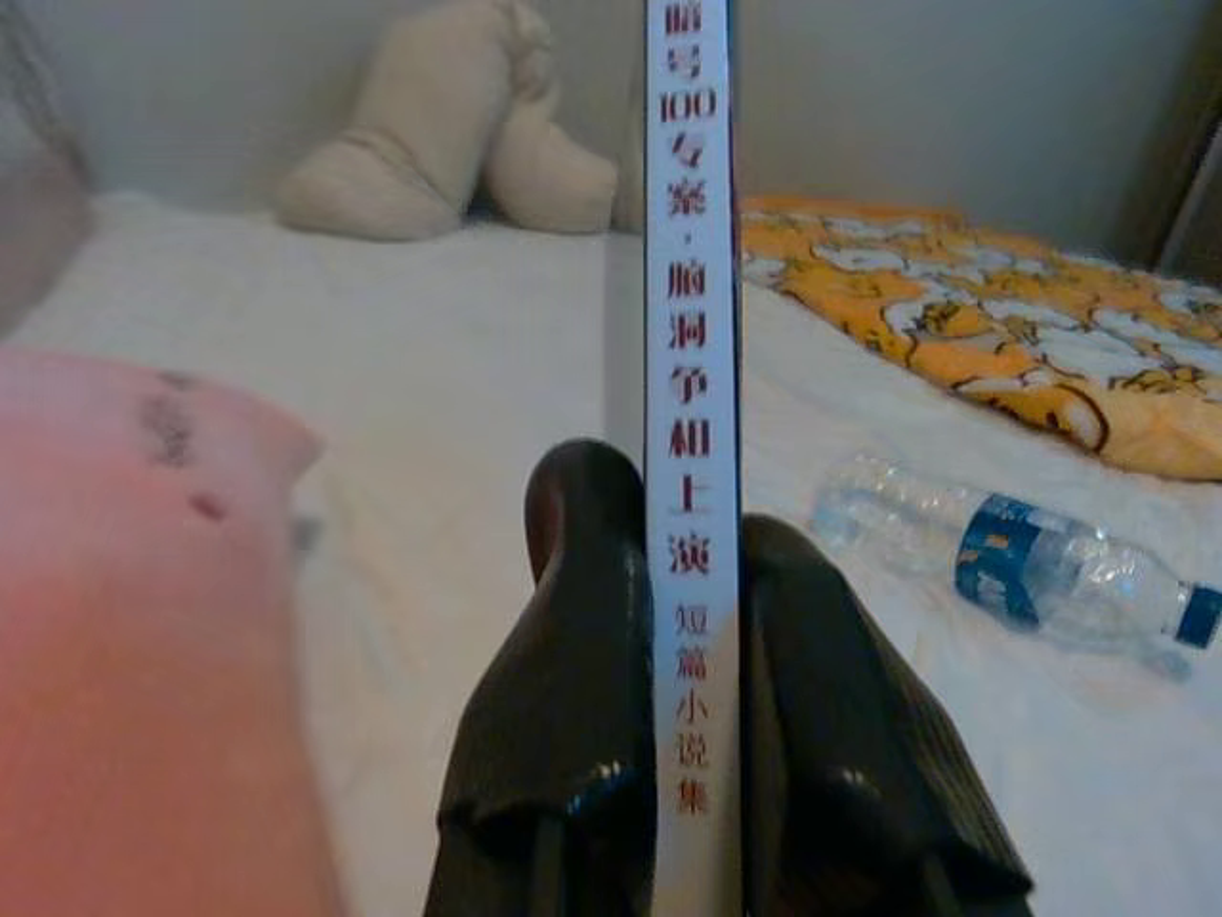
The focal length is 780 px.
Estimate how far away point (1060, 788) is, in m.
0.328
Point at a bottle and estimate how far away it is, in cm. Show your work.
Location: (1066, 581)
Endpoints: (998, 616), (1036, 506)
Apparent size = √((1036 − 998)² + (616 − 506)²) = 116 px
Real size ≈ 6.3 cm
Depth = focal length × real size ÷ apparent size = 780 × 6.3 ÷ 116 = 42.4 cm
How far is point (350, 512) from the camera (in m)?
0.452
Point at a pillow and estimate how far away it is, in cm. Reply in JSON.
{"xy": [44, 163], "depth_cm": 86.6}
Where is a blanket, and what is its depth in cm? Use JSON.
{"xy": [1096, 352], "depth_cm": 84.6}
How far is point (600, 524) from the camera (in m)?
0.083
